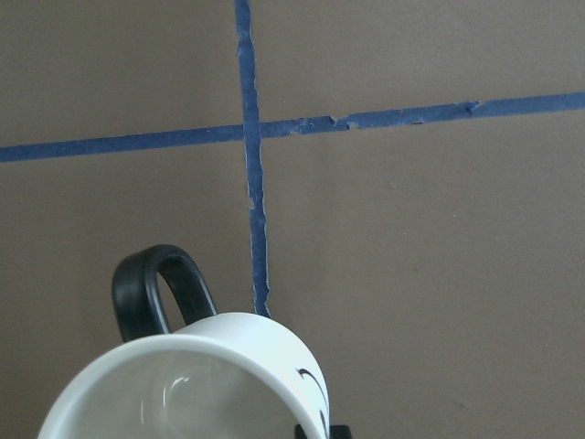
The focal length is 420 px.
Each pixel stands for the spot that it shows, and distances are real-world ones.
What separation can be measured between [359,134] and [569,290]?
147 millimetres

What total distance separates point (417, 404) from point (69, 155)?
0.258m

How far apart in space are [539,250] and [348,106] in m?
0.136

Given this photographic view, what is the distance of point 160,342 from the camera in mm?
122

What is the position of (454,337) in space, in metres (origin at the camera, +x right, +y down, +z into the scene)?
(0.092, 0.065, 0.240)

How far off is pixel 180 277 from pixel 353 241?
0.108 m

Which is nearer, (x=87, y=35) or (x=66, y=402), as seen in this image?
(x=66, y=402)

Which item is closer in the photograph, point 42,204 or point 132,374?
point 132,374

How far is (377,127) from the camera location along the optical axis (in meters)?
0.251

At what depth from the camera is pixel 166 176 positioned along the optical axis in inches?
10.24

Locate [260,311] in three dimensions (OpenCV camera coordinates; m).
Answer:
(-0.019, 0.053, 0.250)

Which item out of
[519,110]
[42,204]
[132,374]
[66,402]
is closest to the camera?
[66,402]

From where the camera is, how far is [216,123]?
0.853 ft

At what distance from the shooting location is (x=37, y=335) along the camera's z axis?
26.0 centimetres

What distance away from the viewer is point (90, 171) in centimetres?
26.4

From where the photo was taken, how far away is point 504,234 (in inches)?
9.49

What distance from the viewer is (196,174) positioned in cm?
25.9
